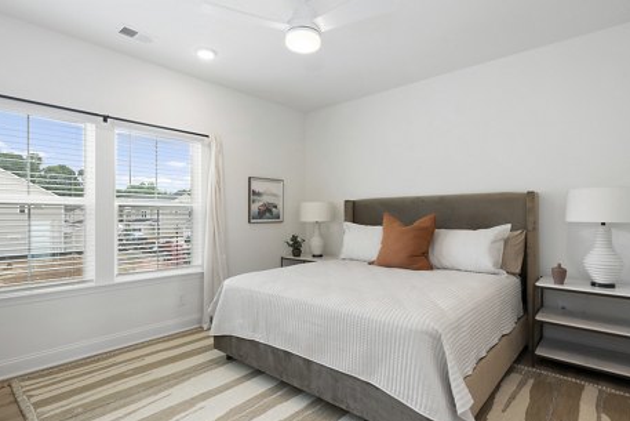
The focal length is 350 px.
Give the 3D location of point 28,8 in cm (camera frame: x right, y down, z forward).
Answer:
(-208, -146, 262)

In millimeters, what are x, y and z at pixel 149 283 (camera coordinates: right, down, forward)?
(-1630, 725, 3469)

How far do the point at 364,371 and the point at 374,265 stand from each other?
1.64 metres

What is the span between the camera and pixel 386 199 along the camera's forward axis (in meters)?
4.10

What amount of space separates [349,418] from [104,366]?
2.06 metres

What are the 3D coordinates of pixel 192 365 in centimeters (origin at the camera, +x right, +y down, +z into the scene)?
(-100, 126, 283)

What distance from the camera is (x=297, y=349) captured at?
2251 millimetres

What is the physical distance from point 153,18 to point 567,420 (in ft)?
12.8

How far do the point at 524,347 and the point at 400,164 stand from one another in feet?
7.28

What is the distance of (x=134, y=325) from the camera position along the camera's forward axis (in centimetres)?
334

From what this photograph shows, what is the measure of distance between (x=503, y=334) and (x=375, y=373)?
46.7 inches

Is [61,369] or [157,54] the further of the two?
[157,54]

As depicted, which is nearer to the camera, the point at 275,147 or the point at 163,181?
the point at 163,181

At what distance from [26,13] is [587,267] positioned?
15.1ft

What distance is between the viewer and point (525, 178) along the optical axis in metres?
3.25

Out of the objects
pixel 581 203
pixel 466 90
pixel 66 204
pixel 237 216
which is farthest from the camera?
pixel 237 216

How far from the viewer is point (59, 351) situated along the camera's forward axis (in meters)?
2.88

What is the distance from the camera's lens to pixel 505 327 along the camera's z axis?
2.50 metres

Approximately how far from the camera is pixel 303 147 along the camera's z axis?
16.8 feet

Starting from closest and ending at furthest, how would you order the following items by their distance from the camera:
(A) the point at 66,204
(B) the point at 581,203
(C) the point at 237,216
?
1. (B) the point at 581,203
2. (A) the point at 66,204
3. (C) the point at 237,216

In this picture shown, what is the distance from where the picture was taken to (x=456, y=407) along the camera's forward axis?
1583 millimetres

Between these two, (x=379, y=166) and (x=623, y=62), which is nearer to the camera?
(x=623, y=62)

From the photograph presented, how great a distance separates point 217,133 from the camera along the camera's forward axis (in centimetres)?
401
